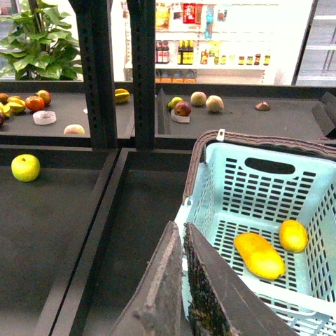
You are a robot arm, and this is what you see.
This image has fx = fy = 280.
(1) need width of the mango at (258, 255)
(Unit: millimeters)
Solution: 65mm.
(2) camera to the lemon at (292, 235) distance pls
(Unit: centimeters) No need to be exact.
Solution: 61cm.
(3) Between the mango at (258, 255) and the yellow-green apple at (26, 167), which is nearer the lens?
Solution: The mango.
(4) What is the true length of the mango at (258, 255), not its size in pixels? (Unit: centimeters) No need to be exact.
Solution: 11cm.
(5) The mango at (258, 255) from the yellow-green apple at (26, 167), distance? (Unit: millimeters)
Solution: 680mm.
